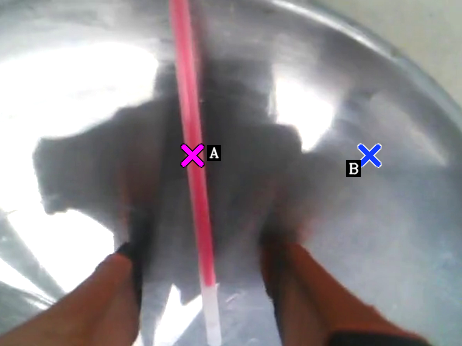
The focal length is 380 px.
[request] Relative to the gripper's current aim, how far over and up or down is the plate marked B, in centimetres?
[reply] right 4.3 cm and up 3.9 cm
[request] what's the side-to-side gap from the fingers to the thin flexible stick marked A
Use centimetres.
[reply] left 0.5 cm
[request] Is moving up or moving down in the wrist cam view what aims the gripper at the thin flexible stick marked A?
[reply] up
